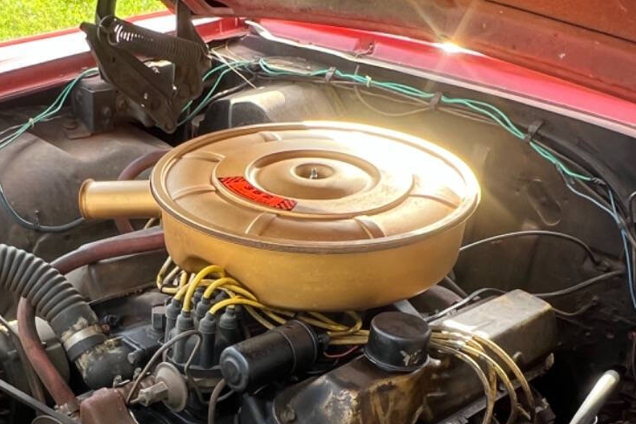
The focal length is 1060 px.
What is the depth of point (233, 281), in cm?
117.0
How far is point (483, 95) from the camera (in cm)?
163.5
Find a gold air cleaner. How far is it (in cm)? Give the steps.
Pixel: (307, 212)
Edge pixels: (84, 198), (465, 222)
Span in pixels = sqrt((465 - 84)**2 + (222 - 198)**2) = 382 px
Real span ~ 42.8 cm
Depth = focal length * real span / span in pixels = 1060 * 42.8 / 382 = 118.8 cm
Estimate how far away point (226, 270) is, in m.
1.17
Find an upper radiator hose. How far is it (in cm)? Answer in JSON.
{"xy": [3, 277], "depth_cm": 132.8}
